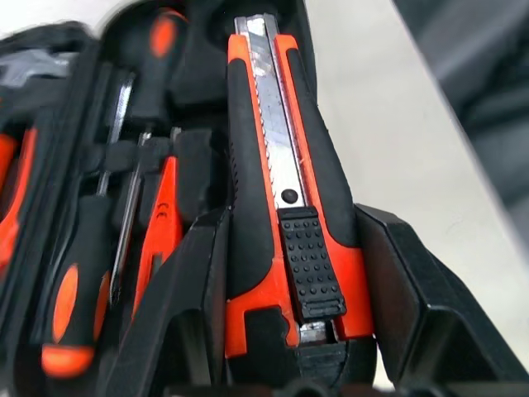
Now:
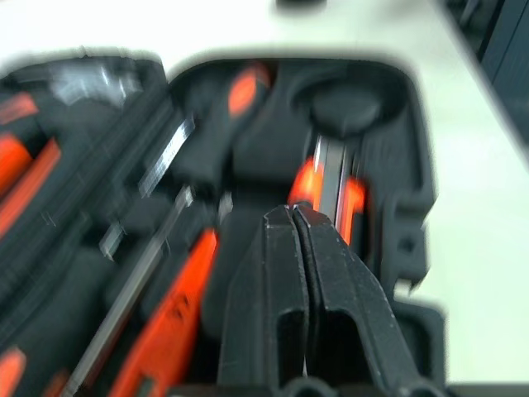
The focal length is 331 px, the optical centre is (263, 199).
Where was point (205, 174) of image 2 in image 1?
[154, 115]
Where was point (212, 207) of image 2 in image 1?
[167, 138]
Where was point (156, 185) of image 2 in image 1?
[120, 135]
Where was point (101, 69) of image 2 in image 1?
[33, 46]
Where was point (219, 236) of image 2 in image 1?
[177, 156]
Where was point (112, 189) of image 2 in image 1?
[89, 148]
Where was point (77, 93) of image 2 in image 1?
[22, 73]
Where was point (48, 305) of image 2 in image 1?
[79, 237]
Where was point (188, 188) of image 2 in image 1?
[145, 131]
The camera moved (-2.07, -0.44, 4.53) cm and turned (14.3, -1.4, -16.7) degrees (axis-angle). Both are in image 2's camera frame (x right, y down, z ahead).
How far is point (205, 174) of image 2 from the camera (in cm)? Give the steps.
Match in image 1: (154, 115)
Lens distortion: small
Without the rotation = (154, 115) rotated by (-14.3, 1.4, 16.7) degrees = (183, 173)
Shift in x = 183 − 205 = -22 px
Pixels from centre = 183 − 263 = -80 px
Depth = (focal length × move right − pixels from centre × move ahead) ÷ shift = (331 × (-2.07) − (-80) × 4.53) ÷ (-22) = (-685.17 − (-362.4)) ÷ (-22) = -322.77 ÷ (-22) = 14.7 cm
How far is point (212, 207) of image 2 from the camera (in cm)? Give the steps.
Match in image 1: (167, 138)
Lens distortion: small
Without the rotation = (167, 138) rotated by (-14.3, 1.4, 16.7) degrees = (187, 197)
Shift in x = 187 − 212 = -25 px
Pixels from centre = 187 − 263 = -76 px
Depth = (focal length × move right − pixels from centre × move ahead) ÷ shift = (331 × (-2.07) − (-76) × 4.53) ÷ (-25) = (-685.17 − (-344.28)) ÷ (-25) = -340.89 ÷ (-25) = 13.6 cm
